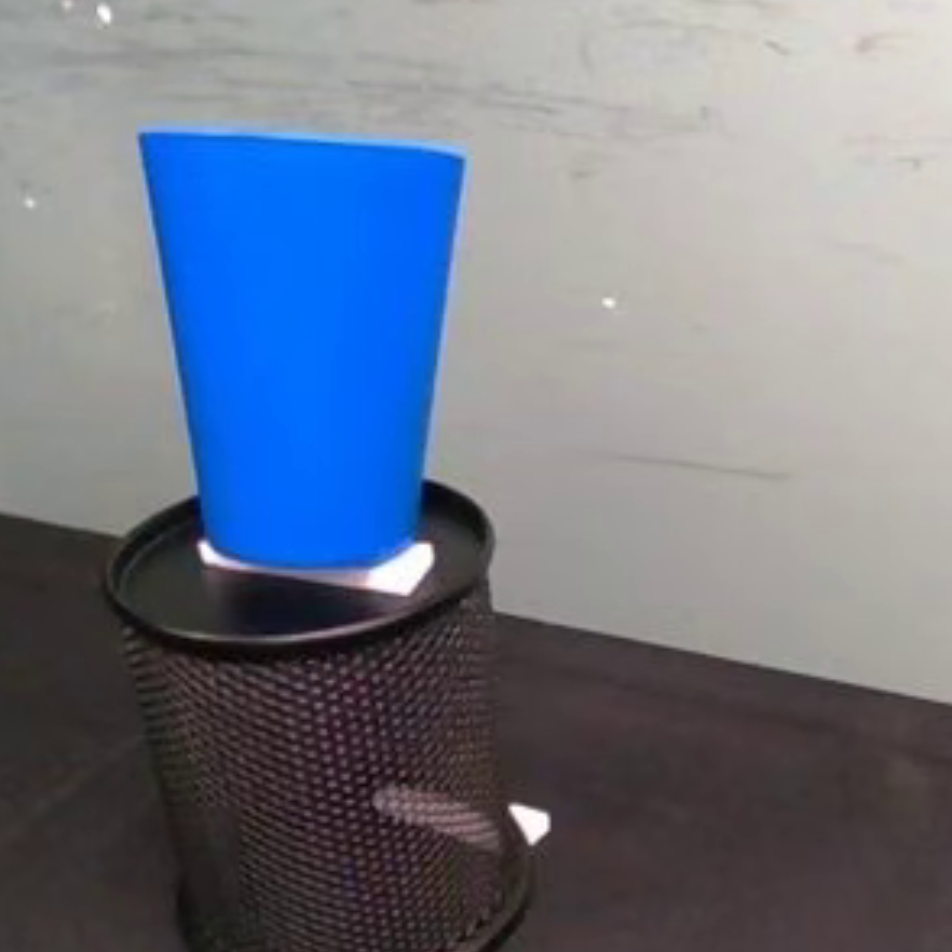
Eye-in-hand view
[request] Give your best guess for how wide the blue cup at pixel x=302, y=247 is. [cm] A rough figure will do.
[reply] 5 cm.
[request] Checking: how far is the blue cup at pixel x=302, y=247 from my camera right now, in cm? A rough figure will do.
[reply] 23 cm.
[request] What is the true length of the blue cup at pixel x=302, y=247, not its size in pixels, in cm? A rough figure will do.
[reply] 8 cm.
